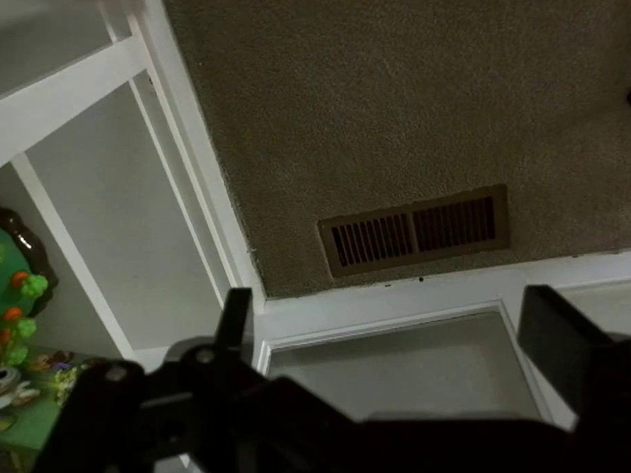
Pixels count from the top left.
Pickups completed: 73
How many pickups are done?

73 pickups

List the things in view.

Carpet, brown vent, white paneling, white shelves, colorful toy-like items, black gripper

depth of the spot at pixel (227,46)
Give it in centimetres. Just the number.

77.1

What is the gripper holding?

The gripper isn't holding anything.

depth check: the spot at pixel (306,65) vs the floor vent @ (414,229), which is farther

floor vent @ (414,229)

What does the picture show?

A black gripper is over a corner of brown carpet with a brown vent, bordered by white paneling and white shelving with colorful items at the left.

